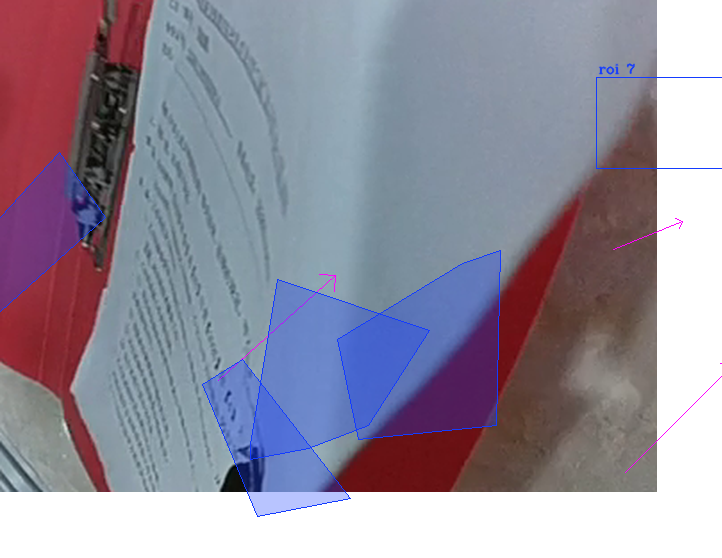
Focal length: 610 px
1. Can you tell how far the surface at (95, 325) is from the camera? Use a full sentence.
Seen from the camera, the surface at (95, 325) lies at a depth of 300 millimetres.
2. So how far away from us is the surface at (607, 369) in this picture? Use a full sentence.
The surface at (607, 369) appears at a camera distance of 196 millimetres.
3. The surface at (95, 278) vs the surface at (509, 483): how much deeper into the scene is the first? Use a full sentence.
The range offset of the surface at (95, 278) beyond the surface at (509, 483) is 82 millimetres.
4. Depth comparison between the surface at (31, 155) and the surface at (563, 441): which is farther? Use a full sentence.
Given the surface at (31, 155) and the surface at (563, 441), the farther one from the lens is the surface at (31, 155).
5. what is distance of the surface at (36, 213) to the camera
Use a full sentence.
The camera sees the surface at (36, 213) at a depth of 319 millimetres.
